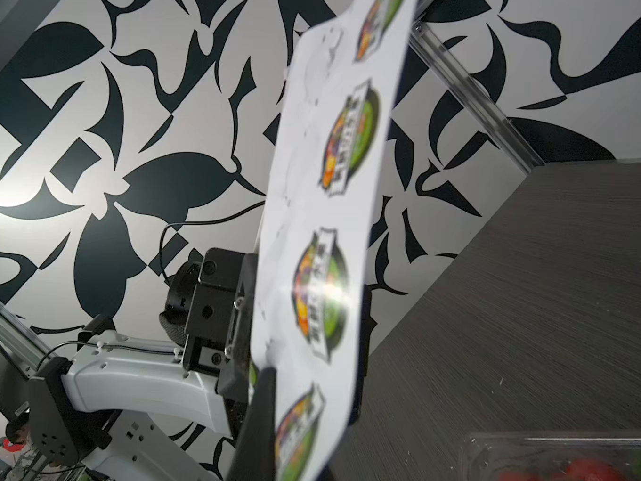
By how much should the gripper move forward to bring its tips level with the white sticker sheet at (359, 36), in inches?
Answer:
approx. 0.9in
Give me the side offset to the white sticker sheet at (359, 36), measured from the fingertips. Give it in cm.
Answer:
right: 1.8cm
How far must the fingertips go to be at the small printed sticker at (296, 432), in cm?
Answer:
approx. 3.3cm
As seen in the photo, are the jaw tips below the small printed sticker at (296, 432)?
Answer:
no
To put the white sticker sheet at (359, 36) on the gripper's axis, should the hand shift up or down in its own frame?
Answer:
up
